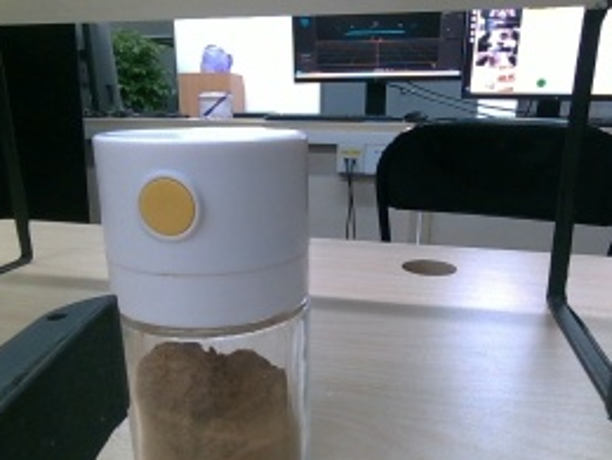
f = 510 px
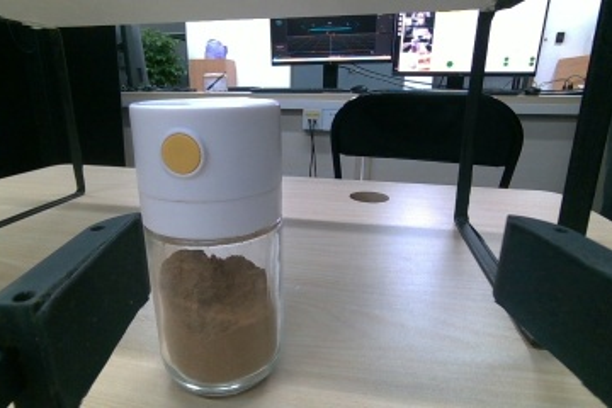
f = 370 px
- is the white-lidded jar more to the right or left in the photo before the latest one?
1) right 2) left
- 2
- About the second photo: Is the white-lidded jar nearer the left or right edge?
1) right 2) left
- 2
